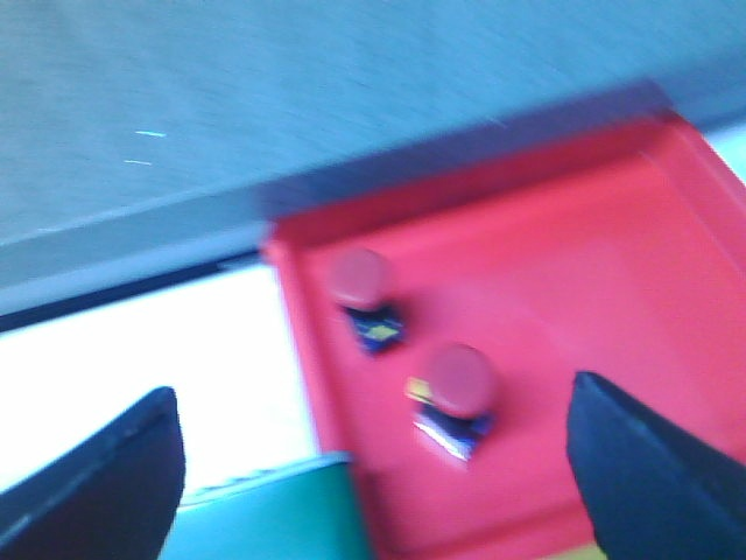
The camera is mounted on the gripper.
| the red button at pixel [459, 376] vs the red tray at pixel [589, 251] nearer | the red button |
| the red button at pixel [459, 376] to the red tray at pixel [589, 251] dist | 17.7cm |
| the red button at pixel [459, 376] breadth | 3.4cm |
